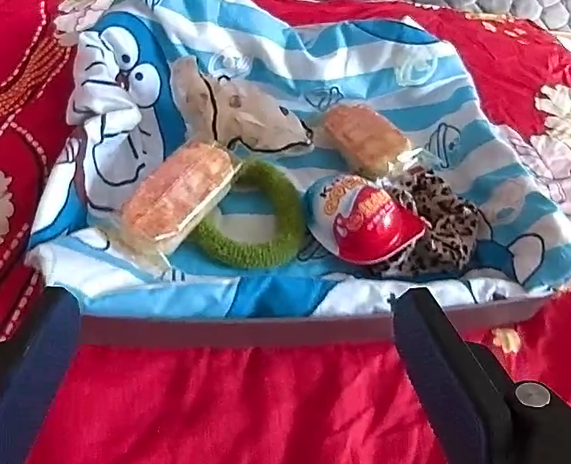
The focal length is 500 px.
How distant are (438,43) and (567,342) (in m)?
0.245

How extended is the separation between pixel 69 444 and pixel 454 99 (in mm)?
365

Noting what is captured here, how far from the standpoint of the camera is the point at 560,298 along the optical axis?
0.309 metres

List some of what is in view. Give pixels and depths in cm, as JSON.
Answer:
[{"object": "grey tray", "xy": [218, 328], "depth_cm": 24.8}, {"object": "blue-and-white striped cartoon cloth", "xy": [394, 94], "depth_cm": 38.7}]

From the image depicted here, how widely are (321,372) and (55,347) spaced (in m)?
0.191

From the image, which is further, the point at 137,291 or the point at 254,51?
the point at 254,51

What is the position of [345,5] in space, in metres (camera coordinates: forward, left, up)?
(0.511, -0.071, 0.250)

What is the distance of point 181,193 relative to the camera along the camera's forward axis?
0.276 meters

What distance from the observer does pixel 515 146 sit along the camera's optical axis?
0.407 m

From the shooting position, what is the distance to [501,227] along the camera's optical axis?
1.007 feet

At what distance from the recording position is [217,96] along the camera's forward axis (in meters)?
0.288

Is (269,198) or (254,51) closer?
(269,198)

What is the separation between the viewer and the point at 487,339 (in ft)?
0.964

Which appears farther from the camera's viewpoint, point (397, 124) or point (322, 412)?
point (397, 124)

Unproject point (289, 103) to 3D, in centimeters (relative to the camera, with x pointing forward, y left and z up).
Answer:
(38.7, -0.4, 10.2)

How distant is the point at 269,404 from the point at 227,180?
13.0 centimetres

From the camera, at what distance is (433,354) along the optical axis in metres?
0.097

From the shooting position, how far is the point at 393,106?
397 mm
